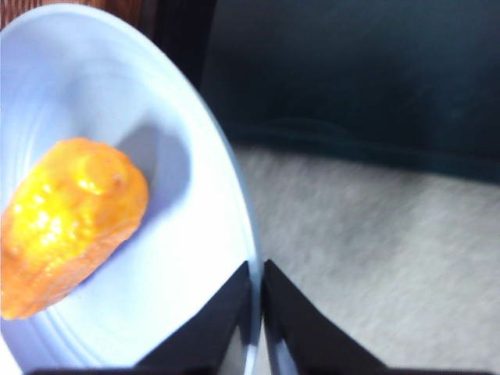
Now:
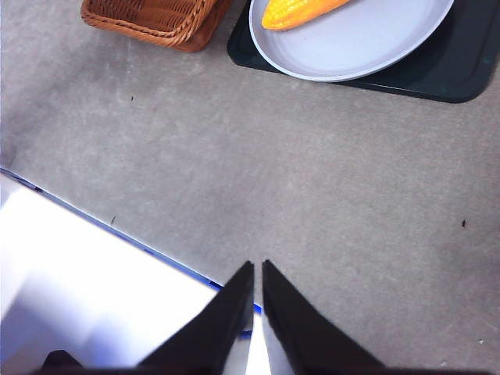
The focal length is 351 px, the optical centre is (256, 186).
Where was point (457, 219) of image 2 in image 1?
out of view
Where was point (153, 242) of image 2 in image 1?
out of view
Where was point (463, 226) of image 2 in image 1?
out of view
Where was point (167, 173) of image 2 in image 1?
hidden
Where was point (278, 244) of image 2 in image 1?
out of view
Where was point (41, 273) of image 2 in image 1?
out of view
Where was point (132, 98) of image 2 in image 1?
hidden
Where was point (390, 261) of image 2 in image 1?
out of view
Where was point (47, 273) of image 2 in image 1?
out of view
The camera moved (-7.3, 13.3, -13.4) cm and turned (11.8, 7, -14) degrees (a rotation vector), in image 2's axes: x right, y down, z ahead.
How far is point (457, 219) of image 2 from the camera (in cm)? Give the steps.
In image 1: out of view, so can't triangulate
Estimated depth ≈ 27.3 cm
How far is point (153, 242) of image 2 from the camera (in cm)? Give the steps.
In image 1: out of view, so can't triangulate
Estimated depth ≈ 36.9 cm
